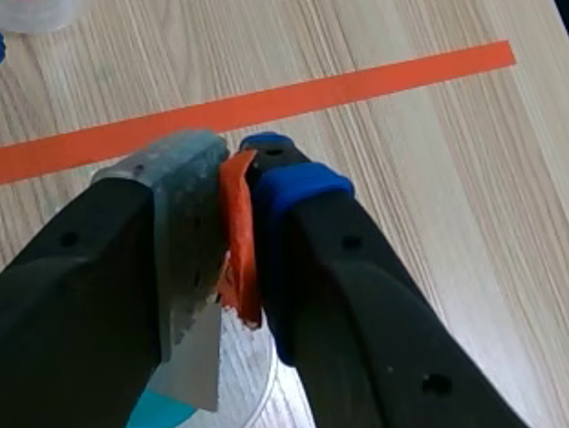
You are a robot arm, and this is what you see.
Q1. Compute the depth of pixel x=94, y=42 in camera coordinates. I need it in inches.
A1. 16.4 in

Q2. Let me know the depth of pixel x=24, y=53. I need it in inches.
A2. 15.7 in

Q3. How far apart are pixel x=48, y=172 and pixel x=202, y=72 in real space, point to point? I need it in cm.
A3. 11.1 cm

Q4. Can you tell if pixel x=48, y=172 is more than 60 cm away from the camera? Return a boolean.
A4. False

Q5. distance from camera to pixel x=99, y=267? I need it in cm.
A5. 9.0 cm

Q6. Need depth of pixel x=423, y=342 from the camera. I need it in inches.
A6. 2.9 in

